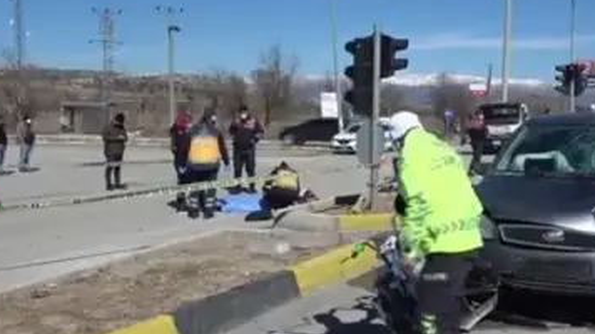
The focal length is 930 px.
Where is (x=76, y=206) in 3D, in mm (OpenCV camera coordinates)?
(-4047, 723, 17399)

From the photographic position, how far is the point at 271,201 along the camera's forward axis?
50.2 feet

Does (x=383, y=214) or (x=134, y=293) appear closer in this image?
(x=134, y=293)

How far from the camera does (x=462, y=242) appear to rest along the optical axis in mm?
4949

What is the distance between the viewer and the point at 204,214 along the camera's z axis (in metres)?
15.5

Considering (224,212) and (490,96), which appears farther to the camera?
(490,96)

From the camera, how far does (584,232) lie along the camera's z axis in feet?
22.0

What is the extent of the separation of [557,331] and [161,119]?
240ft

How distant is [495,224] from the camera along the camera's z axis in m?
7.02

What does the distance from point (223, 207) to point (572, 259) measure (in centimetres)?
1013

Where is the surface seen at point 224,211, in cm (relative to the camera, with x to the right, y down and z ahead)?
(-124, 76, 1608)

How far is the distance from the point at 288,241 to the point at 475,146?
17064mm

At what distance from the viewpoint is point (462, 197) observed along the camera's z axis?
4.98 meters

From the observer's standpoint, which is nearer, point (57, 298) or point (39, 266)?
point (57, 298)

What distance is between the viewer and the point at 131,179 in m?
24.6

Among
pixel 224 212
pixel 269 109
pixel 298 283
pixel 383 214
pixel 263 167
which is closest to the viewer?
pixel 298 283

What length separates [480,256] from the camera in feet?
23.1

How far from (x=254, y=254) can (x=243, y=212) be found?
18.1 feet

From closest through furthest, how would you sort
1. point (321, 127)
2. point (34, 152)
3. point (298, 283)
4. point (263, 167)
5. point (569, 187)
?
point (569, 187)
point (298, 283)
point (263, 167)
point (34, 152)
point (321, 127)

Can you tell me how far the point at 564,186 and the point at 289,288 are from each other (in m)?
2.68

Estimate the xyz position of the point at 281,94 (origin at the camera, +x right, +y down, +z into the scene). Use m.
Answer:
(-1.26, -5.86, 75.28)

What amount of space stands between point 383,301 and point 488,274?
1.53 metres

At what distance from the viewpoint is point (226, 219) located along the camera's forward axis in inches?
591
